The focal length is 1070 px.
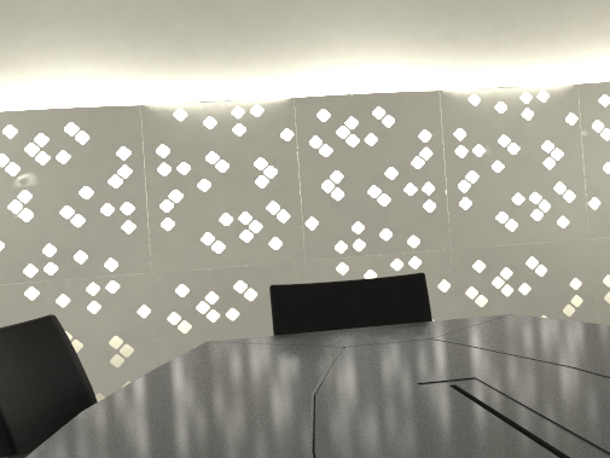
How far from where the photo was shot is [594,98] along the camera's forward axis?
439cm

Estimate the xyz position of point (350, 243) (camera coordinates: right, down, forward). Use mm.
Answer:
(186, 58, 4324)

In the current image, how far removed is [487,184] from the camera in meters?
4.35

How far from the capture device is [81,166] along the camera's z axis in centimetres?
421

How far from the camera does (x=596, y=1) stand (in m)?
4.54

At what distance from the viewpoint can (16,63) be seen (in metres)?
4.33

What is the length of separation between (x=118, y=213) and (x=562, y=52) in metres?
1.98

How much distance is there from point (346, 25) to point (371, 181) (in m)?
0.68

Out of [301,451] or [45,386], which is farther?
[45,386]

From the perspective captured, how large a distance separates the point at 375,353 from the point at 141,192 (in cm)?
236

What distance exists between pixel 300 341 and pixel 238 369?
0.39 metres

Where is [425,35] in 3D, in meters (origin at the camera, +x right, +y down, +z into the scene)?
(0.51, -0.82, 4.48)

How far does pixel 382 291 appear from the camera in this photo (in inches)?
111

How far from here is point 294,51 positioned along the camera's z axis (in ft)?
14.5

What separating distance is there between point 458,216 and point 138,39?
1477 mm

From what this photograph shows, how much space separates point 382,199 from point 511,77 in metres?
0.77

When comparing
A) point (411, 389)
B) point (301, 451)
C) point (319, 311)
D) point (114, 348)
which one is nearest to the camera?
point (301, 451)

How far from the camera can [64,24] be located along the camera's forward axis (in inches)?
171

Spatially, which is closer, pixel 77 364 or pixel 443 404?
pixel 443 404

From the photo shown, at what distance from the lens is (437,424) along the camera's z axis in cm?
130

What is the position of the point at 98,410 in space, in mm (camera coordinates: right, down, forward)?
(-304, 268, 1644)

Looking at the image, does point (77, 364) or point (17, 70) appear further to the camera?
point (17, 70)

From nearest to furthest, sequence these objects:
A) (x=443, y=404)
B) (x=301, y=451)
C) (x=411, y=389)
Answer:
(x=301, y=451) < (x=443, y=404) < (x=411, y=389)
